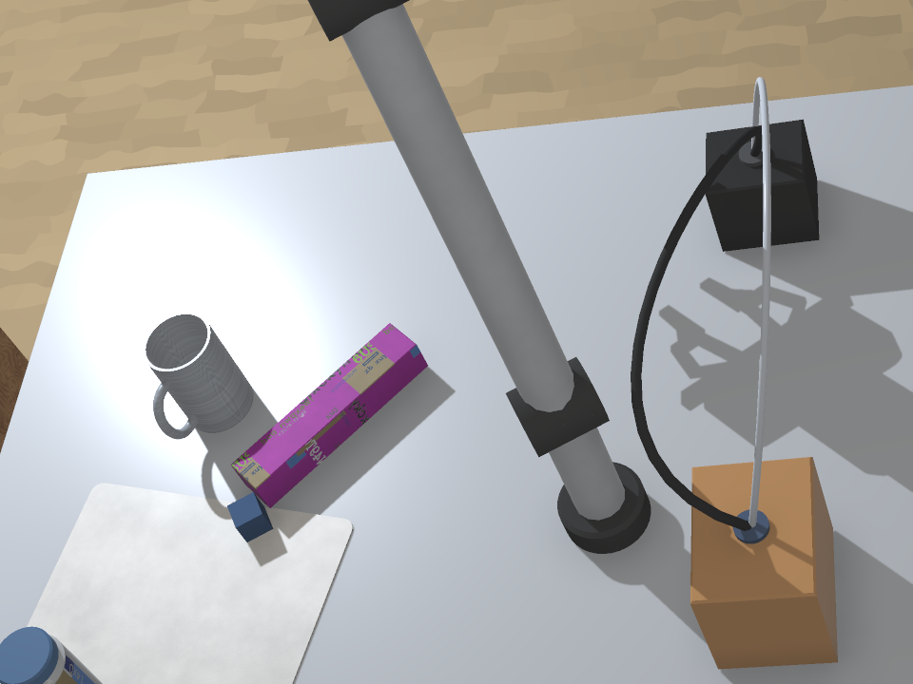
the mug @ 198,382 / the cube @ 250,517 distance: 0.14 meters
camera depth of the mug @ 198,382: 1.81 meters
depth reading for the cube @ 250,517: 1.77 meters
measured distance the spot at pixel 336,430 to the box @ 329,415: 0.02 meters
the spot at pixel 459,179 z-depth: 1.34 meters
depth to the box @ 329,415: 1.80 meters
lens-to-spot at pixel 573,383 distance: 1.52 meters
